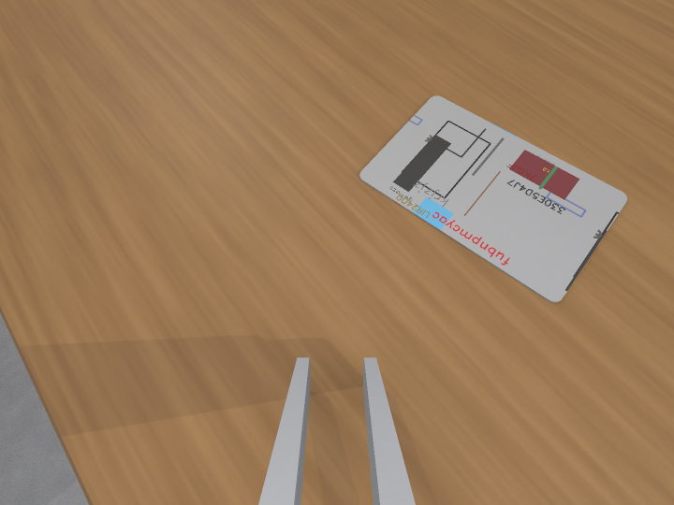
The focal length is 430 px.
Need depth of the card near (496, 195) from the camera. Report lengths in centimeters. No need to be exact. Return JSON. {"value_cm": 16}
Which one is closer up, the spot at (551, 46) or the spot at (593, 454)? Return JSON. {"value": "spot at (593, 454)"}
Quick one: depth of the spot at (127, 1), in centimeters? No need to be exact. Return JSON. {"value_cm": 23}
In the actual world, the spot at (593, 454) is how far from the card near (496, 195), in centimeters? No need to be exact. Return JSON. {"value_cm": 9}
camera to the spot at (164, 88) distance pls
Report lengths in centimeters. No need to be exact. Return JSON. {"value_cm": 20}
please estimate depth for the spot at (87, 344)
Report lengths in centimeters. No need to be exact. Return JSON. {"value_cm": 15}
